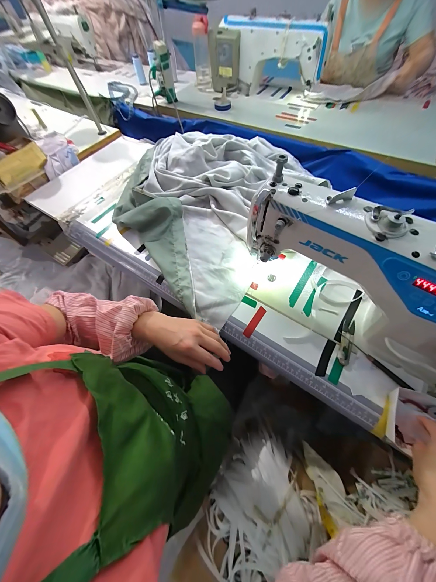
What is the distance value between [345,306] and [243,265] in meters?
0.250

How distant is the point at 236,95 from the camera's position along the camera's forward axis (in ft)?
3.394

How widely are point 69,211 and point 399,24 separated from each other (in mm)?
1653

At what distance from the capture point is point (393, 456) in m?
0.471

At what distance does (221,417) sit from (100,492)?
1.245ft

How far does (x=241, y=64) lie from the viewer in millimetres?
996

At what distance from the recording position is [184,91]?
1.067 meters

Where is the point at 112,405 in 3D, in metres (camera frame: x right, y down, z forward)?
(-0.125, 0.136, 0.244)

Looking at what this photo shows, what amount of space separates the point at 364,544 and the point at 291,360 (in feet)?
0.767

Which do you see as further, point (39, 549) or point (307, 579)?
point (307, 579)

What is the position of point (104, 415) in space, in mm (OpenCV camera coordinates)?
(-125, 137, 226)

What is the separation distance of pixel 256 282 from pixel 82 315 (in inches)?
14.46

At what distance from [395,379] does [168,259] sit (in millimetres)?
541

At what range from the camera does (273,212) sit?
333 mm

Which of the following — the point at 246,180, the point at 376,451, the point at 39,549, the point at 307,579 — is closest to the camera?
the point at 39,549

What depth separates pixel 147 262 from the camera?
1.800 feet

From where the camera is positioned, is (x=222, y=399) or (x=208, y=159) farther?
(x=208, y=159)

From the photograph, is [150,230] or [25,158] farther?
[25,158]

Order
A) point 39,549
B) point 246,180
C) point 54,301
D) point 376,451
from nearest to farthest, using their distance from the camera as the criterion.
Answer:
point 39,549 → point 54,301 → point 376,451 → point 246,180

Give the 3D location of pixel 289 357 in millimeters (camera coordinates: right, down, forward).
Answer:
(143, 133, 414)

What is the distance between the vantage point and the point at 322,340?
1.396ft

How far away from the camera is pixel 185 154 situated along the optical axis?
634 mm

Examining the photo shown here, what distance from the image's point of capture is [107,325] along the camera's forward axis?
0.364 m
